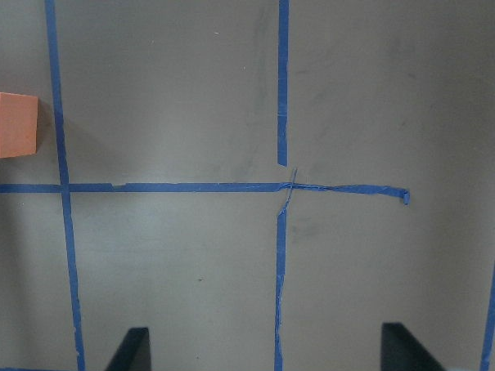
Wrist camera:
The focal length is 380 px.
<question>How far is the blue tape at pixel [282, 91] from the fingertips, broken down into sideways, up-down and forward-back?
1: left: 3.5 cm, up: 14.3 cm and forward: 24.9 cm
2: left: 3.5 cm, down: 14.3 cm and forward: 24.9 cm
3: right: 3.5 cm, up: 14.3 cm and forward: 24.9 cm
4: right: 3.5 cm, down: 14.3 cm and forward: 24.9 cm</question>
<answer>3: right: 3.5 cm, up: 14.3 cm and forward: 24.9 cm</answer>
